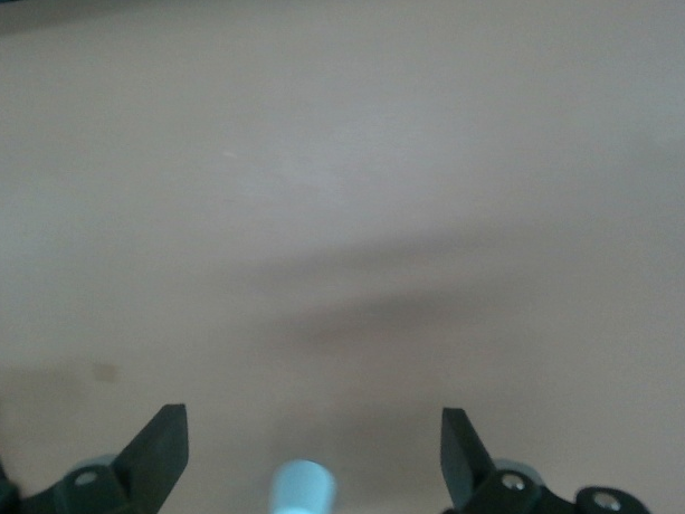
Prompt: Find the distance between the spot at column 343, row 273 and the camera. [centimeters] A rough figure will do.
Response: About 54cm from the camera.

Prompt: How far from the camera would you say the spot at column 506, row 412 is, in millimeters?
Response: Estimated at 564mm.

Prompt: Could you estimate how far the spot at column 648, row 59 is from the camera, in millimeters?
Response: Approximately 508mm.

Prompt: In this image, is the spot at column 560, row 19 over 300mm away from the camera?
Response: yep

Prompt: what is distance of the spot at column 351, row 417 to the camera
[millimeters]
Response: I'd estimate 567mm.

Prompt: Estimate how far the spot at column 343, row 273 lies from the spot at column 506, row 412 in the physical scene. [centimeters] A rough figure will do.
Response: 28cm

